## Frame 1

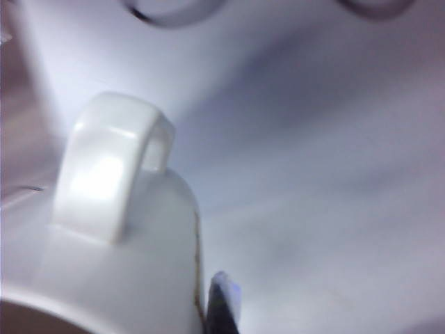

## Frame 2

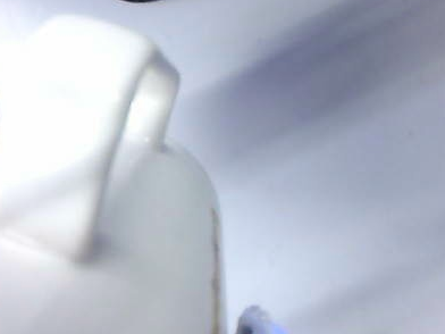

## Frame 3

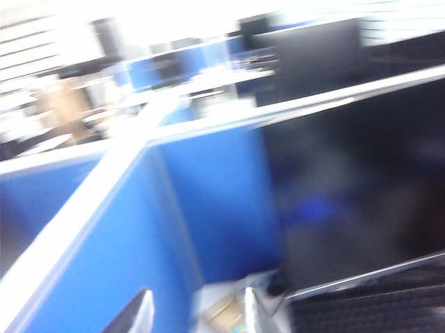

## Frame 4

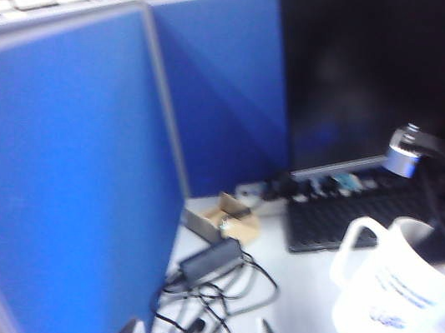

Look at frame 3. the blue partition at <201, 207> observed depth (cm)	76.2
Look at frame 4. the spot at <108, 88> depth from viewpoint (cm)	51.1
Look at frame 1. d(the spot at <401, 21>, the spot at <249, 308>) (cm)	23.2
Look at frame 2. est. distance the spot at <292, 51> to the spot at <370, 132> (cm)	6.8
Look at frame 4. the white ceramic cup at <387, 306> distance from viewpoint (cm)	32.3
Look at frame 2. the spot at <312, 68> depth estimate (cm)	29.6
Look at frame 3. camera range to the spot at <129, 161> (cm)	60.0
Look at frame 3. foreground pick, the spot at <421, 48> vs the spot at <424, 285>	spot at <424, 285>
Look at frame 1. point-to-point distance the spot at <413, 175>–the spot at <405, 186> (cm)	1.0
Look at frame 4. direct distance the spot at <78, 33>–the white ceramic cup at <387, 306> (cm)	42.7
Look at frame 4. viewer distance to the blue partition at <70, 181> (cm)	38.8
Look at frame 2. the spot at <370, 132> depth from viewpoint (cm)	28.0
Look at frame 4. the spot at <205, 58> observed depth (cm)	77.0
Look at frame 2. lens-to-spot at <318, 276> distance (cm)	27.1
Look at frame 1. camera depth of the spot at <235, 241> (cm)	22.9
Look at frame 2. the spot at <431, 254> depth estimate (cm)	25.9
